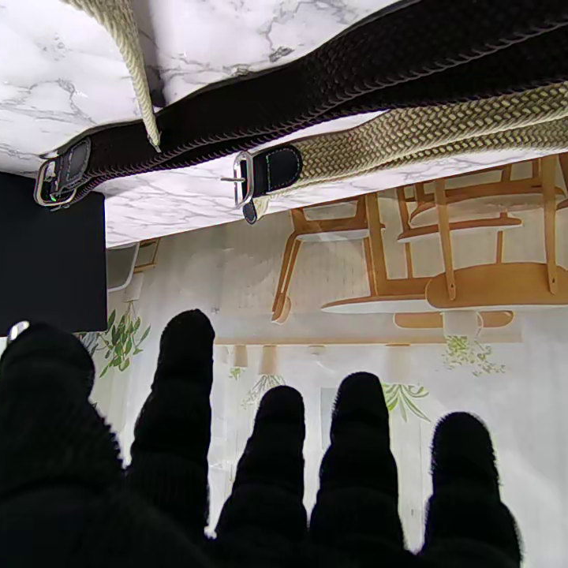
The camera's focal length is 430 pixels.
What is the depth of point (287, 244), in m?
0.736
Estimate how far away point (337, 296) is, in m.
0.676
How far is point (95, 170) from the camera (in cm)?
29.8
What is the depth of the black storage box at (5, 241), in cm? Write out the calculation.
Physical size ≈ 13.7 cm
Edges: (3, 173), (8, 330)
Size in the image = sqrt((8 - 3)^2 + (330 - 173)^2) = 157 px
Distance = focal length * physical size / size in the image = 430 * 13.7 / 157 = 37.5 cm
